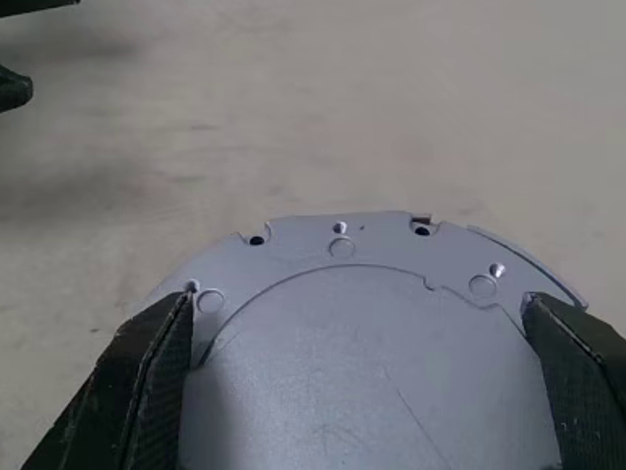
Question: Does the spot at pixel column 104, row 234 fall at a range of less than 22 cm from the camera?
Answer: Yes

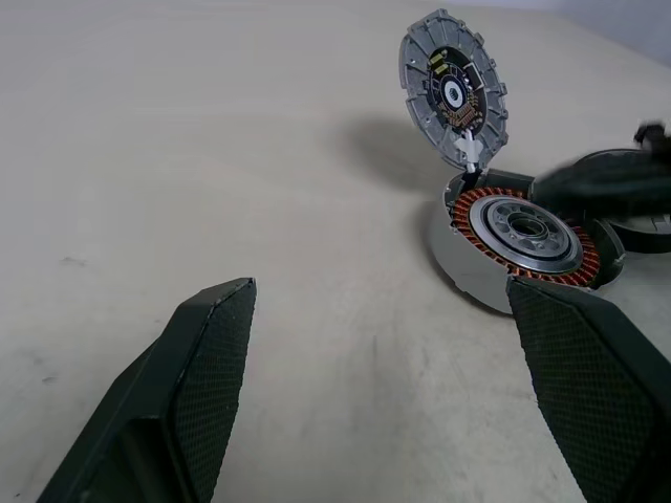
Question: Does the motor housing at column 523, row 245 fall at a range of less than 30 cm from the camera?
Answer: Yes

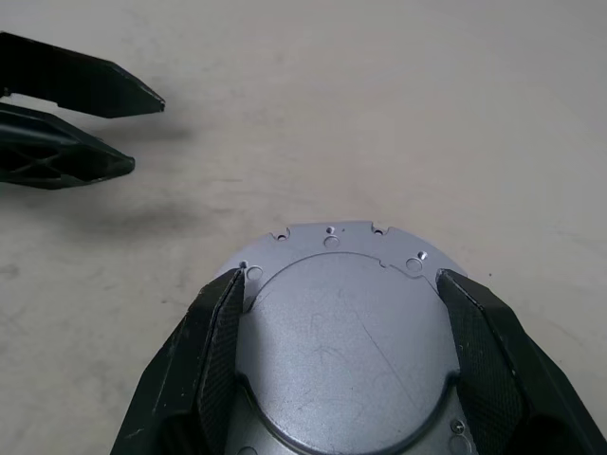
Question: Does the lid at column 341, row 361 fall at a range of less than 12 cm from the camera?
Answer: Yes

